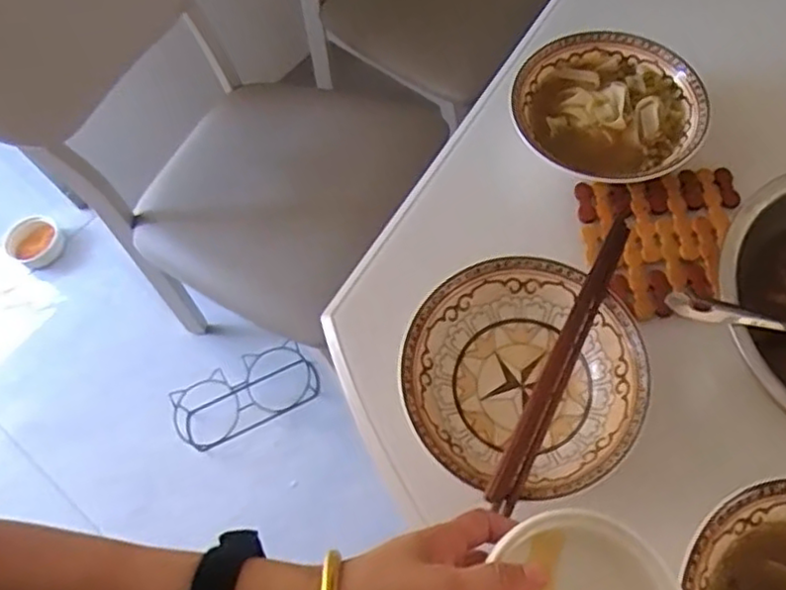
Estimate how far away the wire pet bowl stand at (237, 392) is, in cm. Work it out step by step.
Edges: (174, 429), (313, 361)
True size ≈ 29.9 cm
Apparent size = √((313 - 174)² + (429 - 361)²) = 155 px
Focal length ≈ 660 px
Distance = focal length · true size / apparent size = 660 · 29.9 / 155 = 127.3 cm
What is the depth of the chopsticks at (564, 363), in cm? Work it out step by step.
Edges: (628, 216), (494, 511)
True size ≈ 23.9 cm
Apparent size = √((628 - 494)² + (511 - 216)²) = 324 px
Distance = focal length · true size / apparent size = 660 · 23.9 / 324 = 48.7 cm
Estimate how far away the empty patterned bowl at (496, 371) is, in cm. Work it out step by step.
Edges: (399, 379), (650, 379)
True size ≈ 19.2 cm
Apparent size = 650 - 399 = 251 px
Distance = focal length · true size / apparent size = 660 · 19.2 / 251 = 50.5 cm
